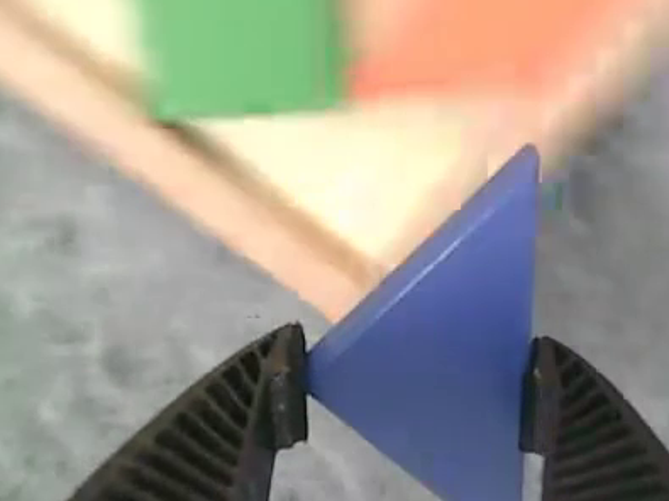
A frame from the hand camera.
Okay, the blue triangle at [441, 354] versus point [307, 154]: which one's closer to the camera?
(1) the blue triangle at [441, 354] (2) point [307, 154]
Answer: 1
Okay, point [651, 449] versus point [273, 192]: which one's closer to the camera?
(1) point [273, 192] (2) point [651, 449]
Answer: 2
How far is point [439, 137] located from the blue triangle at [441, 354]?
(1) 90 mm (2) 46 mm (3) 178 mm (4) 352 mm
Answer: 2
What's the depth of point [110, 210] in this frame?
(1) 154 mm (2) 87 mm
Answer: 1
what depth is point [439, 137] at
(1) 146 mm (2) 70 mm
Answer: 1
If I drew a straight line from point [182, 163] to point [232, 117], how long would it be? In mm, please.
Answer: 13 mm
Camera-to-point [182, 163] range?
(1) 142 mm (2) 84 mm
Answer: 1
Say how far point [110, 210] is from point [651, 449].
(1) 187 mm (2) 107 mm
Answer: 2
